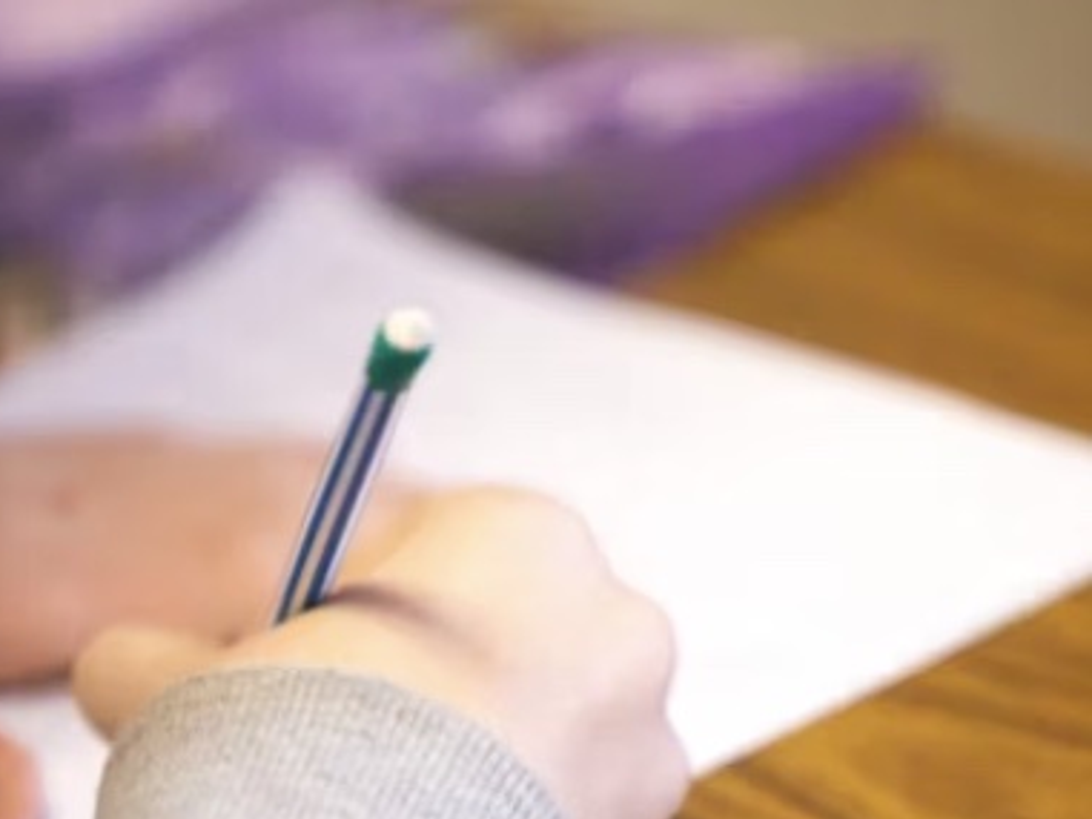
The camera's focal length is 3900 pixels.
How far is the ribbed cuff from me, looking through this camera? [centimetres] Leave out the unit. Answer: 59.2
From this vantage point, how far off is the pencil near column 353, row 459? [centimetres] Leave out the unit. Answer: 65.0
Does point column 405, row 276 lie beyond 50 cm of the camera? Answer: Yes.
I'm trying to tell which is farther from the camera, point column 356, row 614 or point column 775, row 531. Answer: point column 775, row 531
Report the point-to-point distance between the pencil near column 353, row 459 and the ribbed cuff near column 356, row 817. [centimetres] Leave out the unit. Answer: 8.1
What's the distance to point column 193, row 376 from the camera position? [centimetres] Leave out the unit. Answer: 91.9
